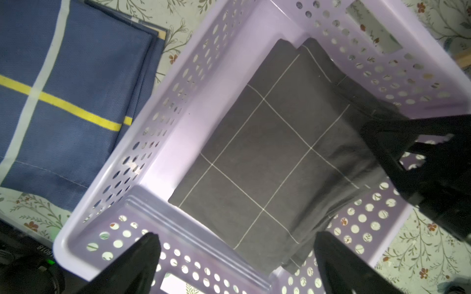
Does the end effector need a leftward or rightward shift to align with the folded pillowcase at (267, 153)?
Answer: That's right.
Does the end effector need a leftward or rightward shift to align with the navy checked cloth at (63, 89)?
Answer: That's left.
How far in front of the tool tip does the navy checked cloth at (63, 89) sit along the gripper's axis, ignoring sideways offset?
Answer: Approximately 13.2cm.
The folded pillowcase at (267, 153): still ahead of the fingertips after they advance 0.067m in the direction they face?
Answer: Yes.
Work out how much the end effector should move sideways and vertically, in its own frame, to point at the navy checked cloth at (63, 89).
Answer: Move 19.5cm to the left and 5.9cm up.
